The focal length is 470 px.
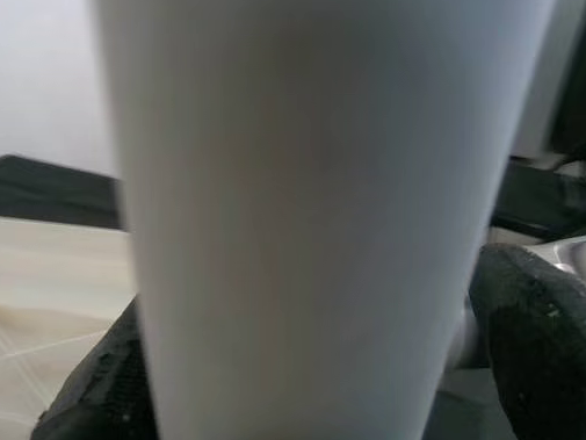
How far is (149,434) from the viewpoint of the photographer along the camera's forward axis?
0.206ft

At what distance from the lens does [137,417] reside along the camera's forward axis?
0.062 m

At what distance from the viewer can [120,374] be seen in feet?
0.212

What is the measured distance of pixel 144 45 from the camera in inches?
1.92

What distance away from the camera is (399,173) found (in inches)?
2.00

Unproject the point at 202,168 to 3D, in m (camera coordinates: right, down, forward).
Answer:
(-0.010, -0.005, 0.051)

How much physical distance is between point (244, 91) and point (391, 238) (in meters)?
0.024

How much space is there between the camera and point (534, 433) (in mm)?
64

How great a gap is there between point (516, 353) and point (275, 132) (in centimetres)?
5.0

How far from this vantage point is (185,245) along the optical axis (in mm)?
56

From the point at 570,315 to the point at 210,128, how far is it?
5.5 centimetres

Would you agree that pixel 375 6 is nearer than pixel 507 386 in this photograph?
Yes

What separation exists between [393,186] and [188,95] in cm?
2.4

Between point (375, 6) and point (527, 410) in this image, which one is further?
point (527, 410)

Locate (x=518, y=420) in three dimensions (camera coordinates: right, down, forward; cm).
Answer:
(3.4, 3.0, 6.9)

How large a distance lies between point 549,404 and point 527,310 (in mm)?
14

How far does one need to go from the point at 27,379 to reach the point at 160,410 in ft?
1.319

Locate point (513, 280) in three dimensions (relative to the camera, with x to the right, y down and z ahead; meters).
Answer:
(0.036, 0.010, 0.074)

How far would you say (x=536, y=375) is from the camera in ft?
0.213

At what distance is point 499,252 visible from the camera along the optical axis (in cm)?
8.4
